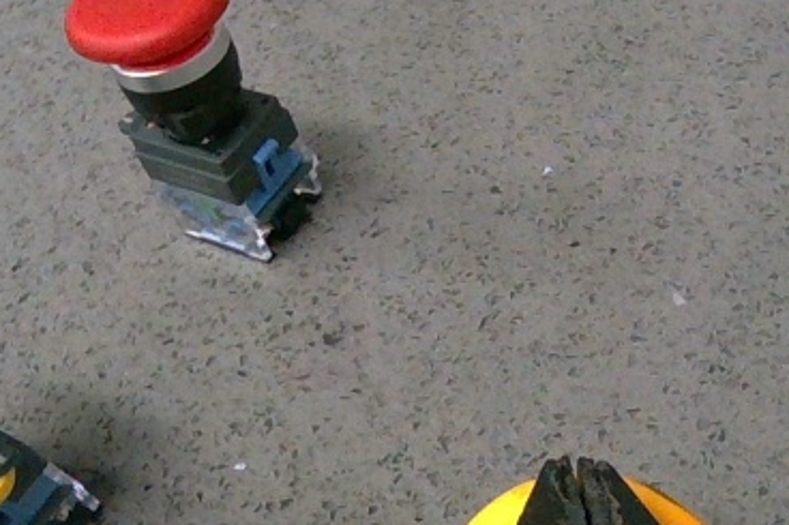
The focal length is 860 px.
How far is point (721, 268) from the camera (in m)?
0.23
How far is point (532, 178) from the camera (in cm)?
25.6
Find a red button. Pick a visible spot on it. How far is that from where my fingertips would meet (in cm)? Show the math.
Where the fingertips would meet: at (544, 487), depth ≈ 10.0 cm
Red button: at (144, 16), depth ≈ 19.2 cm
Ahead = object depth − fingertip depth = 19.2 − 10.0 = 9.2 cm
Right of the fingertips ≈ -8.3 cm
Down from the fingertips ≈ -8.6 cm
Straight-line distance = √(ahead² + right² + down²) = √(9.2² + (-8.3)² + (-8.6)²) = 15.1 cm
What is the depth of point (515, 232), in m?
0.24
